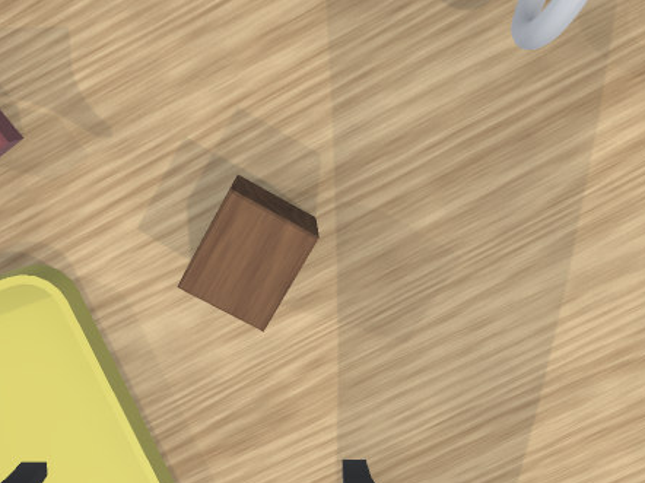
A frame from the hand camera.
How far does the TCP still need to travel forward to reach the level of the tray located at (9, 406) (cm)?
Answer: 15.0 cm
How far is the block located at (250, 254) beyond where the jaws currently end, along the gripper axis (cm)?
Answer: 11.4 cm
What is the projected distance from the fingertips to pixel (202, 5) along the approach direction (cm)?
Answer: 15.0 cm
